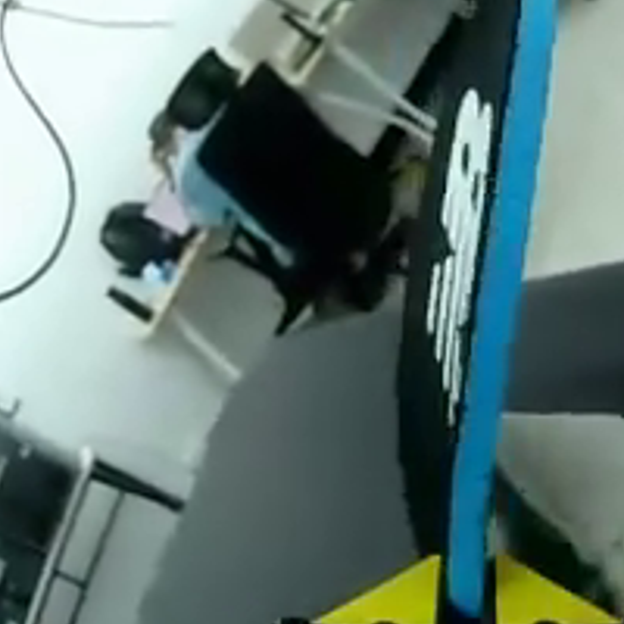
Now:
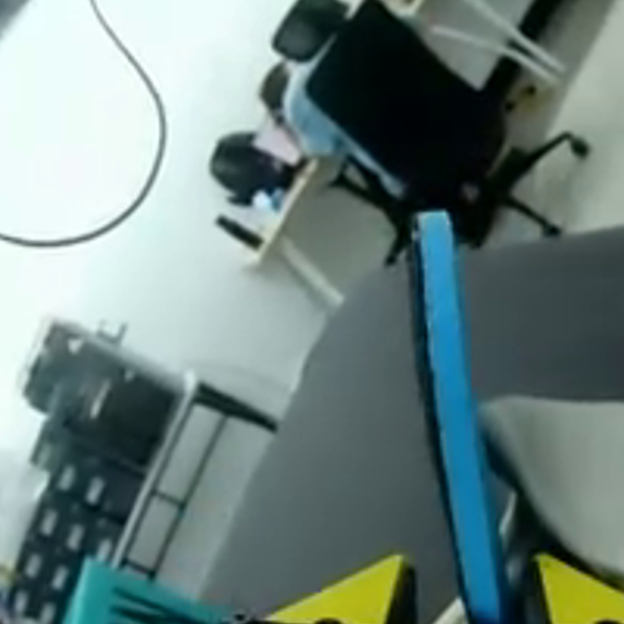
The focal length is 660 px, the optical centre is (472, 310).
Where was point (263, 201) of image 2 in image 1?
[153, 273]
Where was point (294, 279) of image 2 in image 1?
[188, 351]
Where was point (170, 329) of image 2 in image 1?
[64, 403]
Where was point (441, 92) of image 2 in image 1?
[333, 157]
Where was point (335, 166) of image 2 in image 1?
[225, 237]
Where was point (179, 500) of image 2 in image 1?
[80, 580]
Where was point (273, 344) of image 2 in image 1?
[166, 419]
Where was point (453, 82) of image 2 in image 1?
[343, 149]
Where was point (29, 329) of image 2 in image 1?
out of view
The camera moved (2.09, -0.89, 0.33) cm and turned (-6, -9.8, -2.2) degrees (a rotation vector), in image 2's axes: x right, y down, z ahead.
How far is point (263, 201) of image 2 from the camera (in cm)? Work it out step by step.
Same point in image 1: (153, 273)
Lens distortion: too large to triangulate
Depth by eye ≈ 276.5 cm
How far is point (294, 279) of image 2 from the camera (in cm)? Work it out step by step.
Same point in image 1: (188, 351)
Lens distortion: too large to triangulate
Depth by eye ≈ 302.7 cm
